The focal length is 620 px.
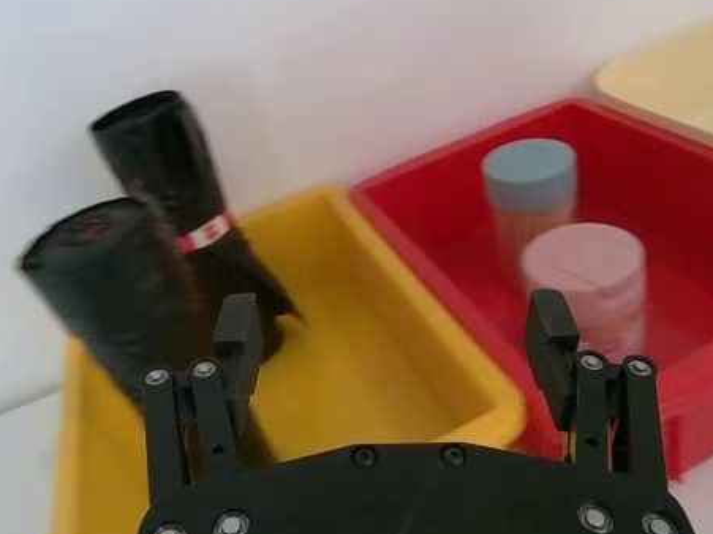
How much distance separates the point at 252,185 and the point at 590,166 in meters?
0.236

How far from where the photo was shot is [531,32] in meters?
0.423

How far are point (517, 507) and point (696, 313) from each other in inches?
10.75

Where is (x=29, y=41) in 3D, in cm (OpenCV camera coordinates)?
(-16.8, -11.6, 31.9)

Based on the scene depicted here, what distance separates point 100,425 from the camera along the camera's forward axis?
1.003 ft

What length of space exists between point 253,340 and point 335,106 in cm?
25.6

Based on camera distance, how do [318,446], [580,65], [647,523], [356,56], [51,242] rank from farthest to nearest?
[580,65], [356,56], [318,446], [51,242], [647,523]

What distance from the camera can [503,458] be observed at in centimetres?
11.4

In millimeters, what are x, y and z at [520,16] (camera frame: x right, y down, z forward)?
(112, -170, 415)

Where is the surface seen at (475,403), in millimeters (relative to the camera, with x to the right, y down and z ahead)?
(49, 57, 259)

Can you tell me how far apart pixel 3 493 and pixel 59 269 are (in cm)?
23.8

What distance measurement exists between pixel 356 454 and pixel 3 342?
354mm

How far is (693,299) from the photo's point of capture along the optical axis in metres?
0.338

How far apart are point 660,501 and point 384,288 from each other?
9.53 inches

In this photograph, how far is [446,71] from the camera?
0.412 meters

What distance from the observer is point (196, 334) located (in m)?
0.238

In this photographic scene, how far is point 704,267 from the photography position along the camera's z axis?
0.356 m

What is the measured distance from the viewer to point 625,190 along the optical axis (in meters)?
0.408

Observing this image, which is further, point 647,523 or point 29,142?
point 29,142

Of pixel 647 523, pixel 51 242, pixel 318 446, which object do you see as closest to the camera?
pixel 647 523

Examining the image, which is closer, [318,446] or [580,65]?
[318,446]

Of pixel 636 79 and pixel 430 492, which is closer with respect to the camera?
pixel 430 492

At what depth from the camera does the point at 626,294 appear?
25.4 cm
